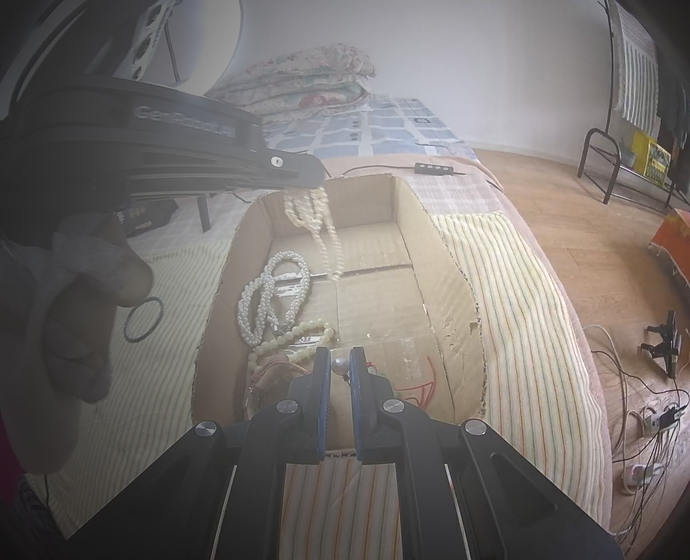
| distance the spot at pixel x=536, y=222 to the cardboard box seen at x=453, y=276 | 96.3 cm |
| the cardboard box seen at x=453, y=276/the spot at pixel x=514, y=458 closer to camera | the spot at pixel x=514, y=458 |
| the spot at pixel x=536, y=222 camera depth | 80.3 cm |
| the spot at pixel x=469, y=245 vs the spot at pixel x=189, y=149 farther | the spot at pixel x=469, y=245 |
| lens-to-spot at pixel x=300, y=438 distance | 6.8 cm |
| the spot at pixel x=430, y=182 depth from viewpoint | 38.2 cm |
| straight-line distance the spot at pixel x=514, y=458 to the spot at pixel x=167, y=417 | 25.2 cm |
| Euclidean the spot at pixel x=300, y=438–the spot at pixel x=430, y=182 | 40.8 cm |
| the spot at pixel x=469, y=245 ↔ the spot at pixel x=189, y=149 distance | 27.5 cm |
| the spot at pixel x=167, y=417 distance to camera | 18.1 cm |
